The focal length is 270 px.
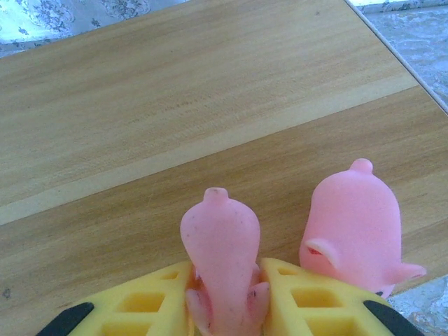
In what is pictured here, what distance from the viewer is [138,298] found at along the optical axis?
0.235 ft

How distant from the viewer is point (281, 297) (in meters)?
0.07

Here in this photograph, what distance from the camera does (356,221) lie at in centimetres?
8.3

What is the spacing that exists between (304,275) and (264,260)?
14 millimetres

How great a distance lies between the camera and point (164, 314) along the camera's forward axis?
59 millimetres

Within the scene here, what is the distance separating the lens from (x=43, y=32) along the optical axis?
42.3cm

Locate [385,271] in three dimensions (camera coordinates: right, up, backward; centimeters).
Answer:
(4.6, -3.0, -7.8)

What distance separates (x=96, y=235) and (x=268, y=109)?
9.9 centimetres

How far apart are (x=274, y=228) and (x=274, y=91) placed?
7.2cm

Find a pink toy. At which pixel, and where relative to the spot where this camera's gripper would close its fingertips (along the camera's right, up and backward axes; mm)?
[223,241], offset (-2, 13, 10)

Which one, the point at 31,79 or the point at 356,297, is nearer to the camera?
the point at 356,297

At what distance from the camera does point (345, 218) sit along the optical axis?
3.32 inches

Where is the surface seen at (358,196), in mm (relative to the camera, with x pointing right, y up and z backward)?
(43, -9, -87)

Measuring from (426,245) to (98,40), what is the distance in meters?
0.20

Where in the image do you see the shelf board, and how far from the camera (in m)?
(175,105), 0.144 m

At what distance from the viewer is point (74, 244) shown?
11.6 cm

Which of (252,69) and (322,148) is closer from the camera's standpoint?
(322,148)

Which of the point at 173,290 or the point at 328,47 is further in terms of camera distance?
the point at 328,47

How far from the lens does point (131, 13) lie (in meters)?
0.40
